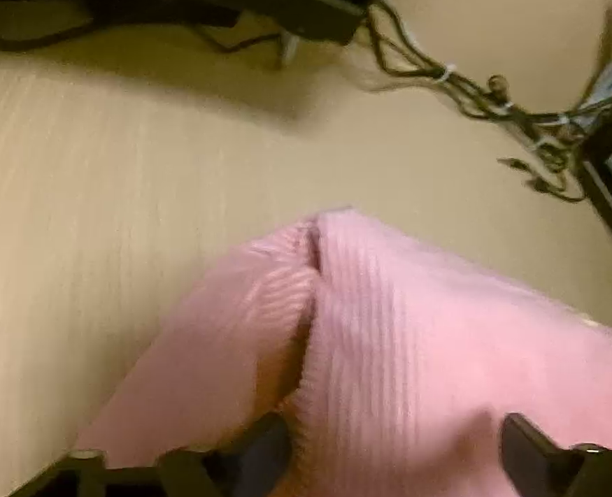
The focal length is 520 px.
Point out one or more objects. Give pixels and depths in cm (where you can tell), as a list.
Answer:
- light wooden desk (40, 255): 20.1 cm
- pink ribbed garment (413, 353)

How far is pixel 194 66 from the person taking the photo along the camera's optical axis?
330mm

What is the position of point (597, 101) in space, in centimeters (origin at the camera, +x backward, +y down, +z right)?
(-50.5, -17.2, 31.5)

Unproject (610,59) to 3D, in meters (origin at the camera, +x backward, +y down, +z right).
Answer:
(-0.480, -0.217, 0.321)

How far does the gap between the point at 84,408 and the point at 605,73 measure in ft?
1.859

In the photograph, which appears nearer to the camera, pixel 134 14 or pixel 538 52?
pixel 134 14

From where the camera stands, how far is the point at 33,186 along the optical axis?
22.0 cm

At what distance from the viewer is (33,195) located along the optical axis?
217 mm

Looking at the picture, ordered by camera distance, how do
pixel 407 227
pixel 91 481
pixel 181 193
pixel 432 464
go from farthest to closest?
1. pixel 407 227
2. pixel 181 193
3. pixel 432 464
4. pixel 91 481

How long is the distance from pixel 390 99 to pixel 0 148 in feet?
0.988

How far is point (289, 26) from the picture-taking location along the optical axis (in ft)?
0.695

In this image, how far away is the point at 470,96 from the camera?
47.9 centimetres

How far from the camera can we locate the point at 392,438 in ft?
0.447

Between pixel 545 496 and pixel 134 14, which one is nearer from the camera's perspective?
pixel 545 496

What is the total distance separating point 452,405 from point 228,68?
0.280 metres

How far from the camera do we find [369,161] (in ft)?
1.139

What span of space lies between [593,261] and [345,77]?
0.269m

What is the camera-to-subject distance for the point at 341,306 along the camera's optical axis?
5.96 inches
